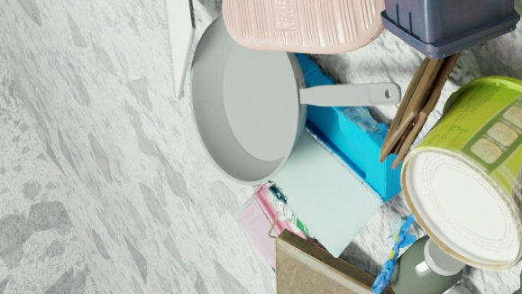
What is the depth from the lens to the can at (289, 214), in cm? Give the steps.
Edge pixels: (269, 183), (306, 237)
Actual span parallel to the image plane ≈ 8.8 cm
Span in the image = √((306 - 269)² + (237 - 183)²) = 65 px
Focal length ≈ 830 px
Distance = focal length · actual span / span in the image = 830 · 8.8 / 65 = 112.4 cm
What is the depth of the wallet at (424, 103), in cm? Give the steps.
Edge pixels: (451, 55), (394, 168)
Actual span parallel to the image plane ≈ 10.7 cm
Span in the image = √((451 - 394)² + (168 - 55)²) = 127 px
Distance = focal length · actual span / span in the image = 830 · 10.7 / 127 = 69.9 cm
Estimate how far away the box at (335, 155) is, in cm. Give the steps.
Edge pixels: (297, 55), (338, 256)
Actual span parallel to the image plane ≈ 23.9 cm
Span in the image = √((338 - 297)² + (256 - 55)²) = 205 px
Distance = focal length · actual span / span in the image = 830 · 23.9 / 205 = 96.8 cm
